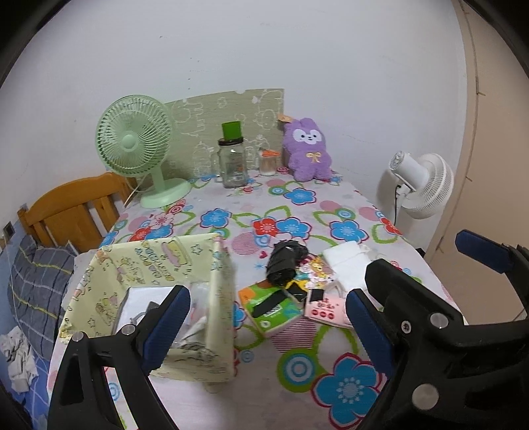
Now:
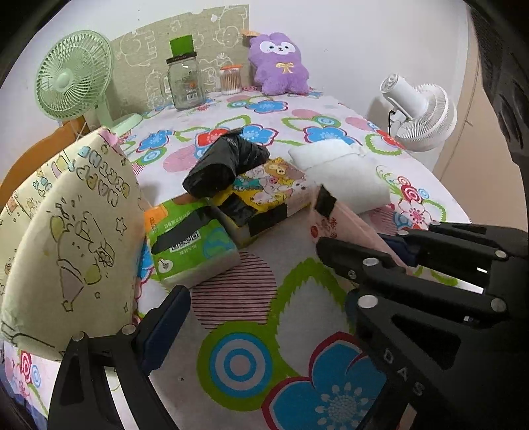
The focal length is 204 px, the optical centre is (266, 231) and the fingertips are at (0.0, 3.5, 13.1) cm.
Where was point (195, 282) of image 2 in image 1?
[278, 331]
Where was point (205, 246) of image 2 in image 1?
[285, 313]
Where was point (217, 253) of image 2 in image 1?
[292, 316]
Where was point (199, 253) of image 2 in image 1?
[282, 316]
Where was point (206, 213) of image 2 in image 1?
[281, 294]
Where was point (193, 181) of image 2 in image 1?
[274, 277]
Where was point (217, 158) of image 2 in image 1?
[288, 264]
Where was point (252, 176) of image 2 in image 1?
[303, 271]
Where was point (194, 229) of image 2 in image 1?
[276, 303]
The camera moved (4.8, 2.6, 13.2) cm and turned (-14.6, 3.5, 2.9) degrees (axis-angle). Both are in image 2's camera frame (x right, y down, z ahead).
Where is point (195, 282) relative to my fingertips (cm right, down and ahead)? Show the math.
Match in image 1: (278, 331)
Lens distortion: too large to triangulate
Depth ≈ 12.4 cm
Right of the camera ≈ -4.6 cm
Down from the camera ≈ 3.4 cm
From the fingertips = (right, down, depth) − fingertips = (-4.6, 3.4, 12.4) − (0.0, 3.5, 13.1) = (-4.6, -0.1, -0.7) cm
Would the fingertips close on that exact spot? maybe
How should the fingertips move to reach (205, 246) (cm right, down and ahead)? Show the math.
Match in image 1: (285, 313)
Lens distortion: small
Without the rotation = (285, 313) rotated by (14.6, -3.5, -2.9) degrees = (274, 256)
Disparity in x = 274 − 205 = 69 px
Pixels from centre = 274 − 266 = 8 px
Depth = (focal length × move right − pixels from centre × move ahead) / disparity = (204 × 4.8 − 8 × 13.2) / 69 = (979.2 − 105.6) / 69 = 873.6 / 69 = 12.7 cm
Right of the camera = (x − centre x) × depth / focal length = (205 − 266) × 12.7 / 204 = -3.8 cm
Down from the camera = (y − centre y) × depth / focal length = (246 − 231) × 12.7 / 204 = 0.9 cm
From the fingertips = (right, down, depth) − fingertips = (-3.8, 0.9, 12.7) − (0.0, 3.5, 13.1) = (-3.8, -2.6, -0.4) cm
Would the fingertips close on that exact spot? no
